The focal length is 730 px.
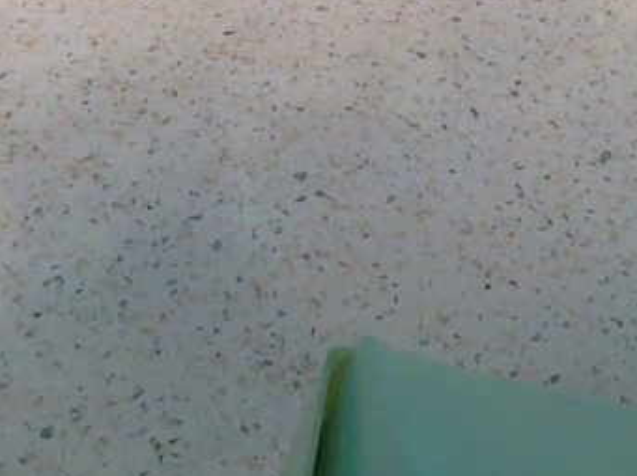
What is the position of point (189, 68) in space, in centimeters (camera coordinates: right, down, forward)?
(-4.6, -6.0, 25.4)

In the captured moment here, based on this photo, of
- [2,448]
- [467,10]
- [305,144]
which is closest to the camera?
[2,448]

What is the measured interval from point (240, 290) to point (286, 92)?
8.2cm

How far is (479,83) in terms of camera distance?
0.28 meters

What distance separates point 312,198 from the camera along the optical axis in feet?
0.76

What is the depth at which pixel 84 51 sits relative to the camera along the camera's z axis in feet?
0.82

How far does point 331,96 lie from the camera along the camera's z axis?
0.26 metres

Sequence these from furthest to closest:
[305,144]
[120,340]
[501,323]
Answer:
[305,144]
[501,323]
[120,340]

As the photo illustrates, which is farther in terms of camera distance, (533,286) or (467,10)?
(467,10)

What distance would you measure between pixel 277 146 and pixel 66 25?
9.1 centimetres

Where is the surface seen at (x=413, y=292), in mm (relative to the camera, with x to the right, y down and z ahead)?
(27, 16, 218)

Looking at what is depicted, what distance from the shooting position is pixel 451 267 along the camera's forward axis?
226 millimetres

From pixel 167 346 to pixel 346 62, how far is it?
130 mm

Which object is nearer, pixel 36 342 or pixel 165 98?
pixel 36 342

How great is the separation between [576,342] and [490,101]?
96mm

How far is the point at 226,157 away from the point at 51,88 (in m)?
0.07

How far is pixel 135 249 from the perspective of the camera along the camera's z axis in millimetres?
209

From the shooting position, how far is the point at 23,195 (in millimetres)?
212

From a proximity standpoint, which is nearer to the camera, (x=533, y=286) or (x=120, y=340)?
(x=120, y=340)

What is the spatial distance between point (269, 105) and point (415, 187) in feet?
0.19

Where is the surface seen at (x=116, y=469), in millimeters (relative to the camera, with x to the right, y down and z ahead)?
(-49, 57, 172)

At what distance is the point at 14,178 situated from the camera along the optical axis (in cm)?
21.5

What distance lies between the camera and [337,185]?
236mm
